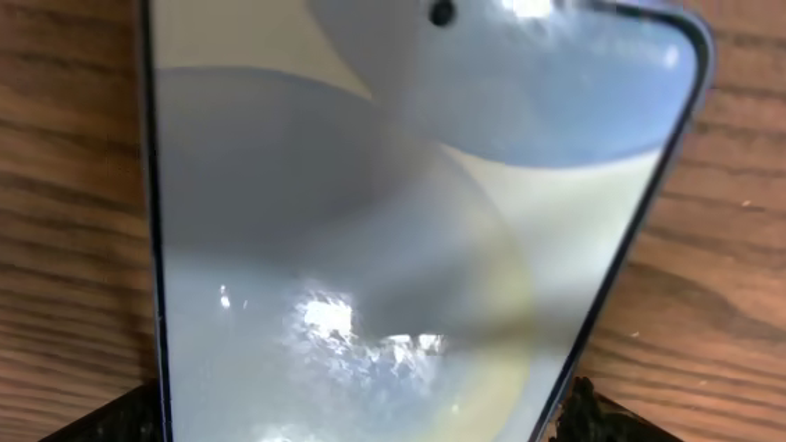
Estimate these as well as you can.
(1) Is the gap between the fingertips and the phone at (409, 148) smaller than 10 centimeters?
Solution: Yes.
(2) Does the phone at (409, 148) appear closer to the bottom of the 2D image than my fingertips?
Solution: No.
